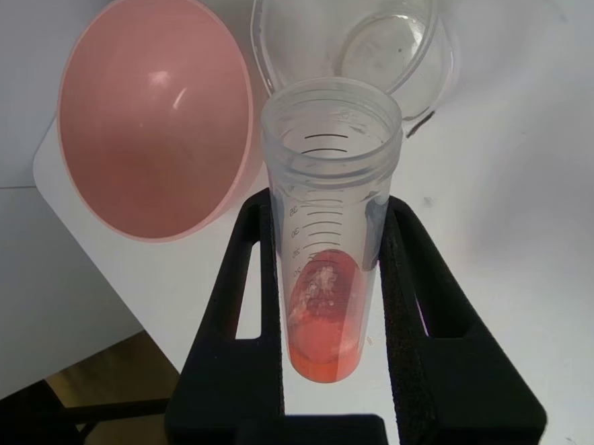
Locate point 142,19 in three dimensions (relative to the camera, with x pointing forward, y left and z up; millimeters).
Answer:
(274, 99, 130)

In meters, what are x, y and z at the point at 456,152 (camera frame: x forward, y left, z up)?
(0.266, -0.097, 0.043)

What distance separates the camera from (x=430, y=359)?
2.94 inches

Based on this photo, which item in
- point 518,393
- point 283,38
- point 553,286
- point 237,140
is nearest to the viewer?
point 518,393

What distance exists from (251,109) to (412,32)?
0.383ft

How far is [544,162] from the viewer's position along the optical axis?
0.815ft

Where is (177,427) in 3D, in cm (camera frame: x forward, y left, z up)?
(6.6, 1.8, -3.1)

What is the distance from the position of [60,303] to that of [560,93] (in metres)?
0.647

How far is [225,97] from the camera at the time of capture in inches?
12.27

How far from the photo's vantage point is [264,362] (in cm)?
7.6

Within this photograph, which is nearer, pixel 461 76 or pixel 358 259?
pixel 358 259

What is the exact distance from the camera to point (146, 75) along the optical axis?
0.312 meters

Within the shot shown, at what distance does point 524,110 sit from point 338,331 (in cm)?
19.4

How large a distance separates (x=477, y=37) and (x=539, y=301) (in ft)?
0.523

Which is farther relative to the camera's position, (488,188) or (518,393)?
(488,188)

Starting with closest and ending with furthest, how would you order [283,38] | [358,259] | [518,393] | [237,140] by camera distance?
[518,393], [358,259], [283,38], [237,140]

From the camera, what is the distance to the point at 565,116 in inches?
9.52

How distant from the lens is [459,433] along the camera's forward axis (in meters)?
0.064

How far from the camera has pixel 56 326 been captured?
2.147 ft

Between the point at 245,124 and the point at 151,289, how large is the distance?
169mm

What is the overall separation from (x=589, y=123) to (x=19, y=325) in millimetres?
661

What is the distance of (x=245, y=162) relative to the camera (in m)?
0.233

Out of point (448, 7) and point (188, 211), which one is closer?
point (448, 7)
